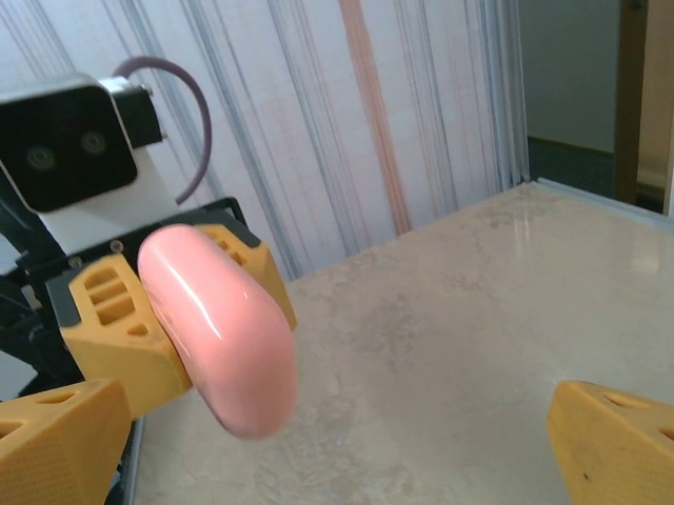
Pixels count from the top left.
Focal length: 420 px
Question: From the camera's point of view, is pixel x=108, y=307 or pixel x=595, y=185 farther away?
Answer: pixel x=595, y=185

Question: Would you say pixel x=510, y=420 lies more than 0.81 m from where the camera is? Yes or no?
Answer: no

Question: What is the depth value of pixel x=99, y=422 in meters?
Answer: 0.085 m

Question: the depth at pixel x=556, y=155 in meters?
Answer: 2.813 m

Question: If you stretched a string from pixel x=99, y=422 straight to pixel x=556, y=155, how long would it be in meters?
Answer: 3.218 m

